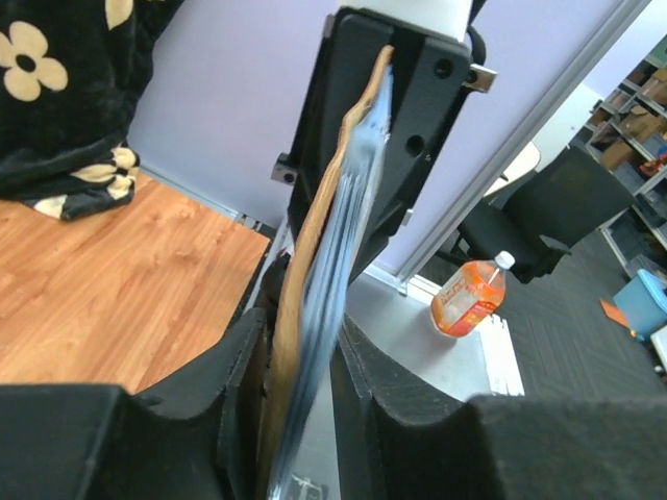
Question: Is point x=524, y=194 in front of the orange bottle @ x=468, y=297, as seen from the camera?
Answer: No.

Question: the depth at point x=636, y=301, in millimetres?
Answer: Approx. 3700 mm.

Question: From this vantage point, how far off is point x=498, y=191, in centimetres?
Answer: Approx. 288.5 cm.

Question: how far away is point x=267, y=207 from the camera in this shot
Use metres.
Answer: Approx. 0.986 m.

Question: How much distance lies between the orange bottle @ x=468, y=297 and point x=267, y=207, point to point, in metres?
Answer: Approx. 0.456 m.

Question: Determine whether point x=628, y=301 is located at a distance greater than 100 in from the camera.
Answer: Yes.

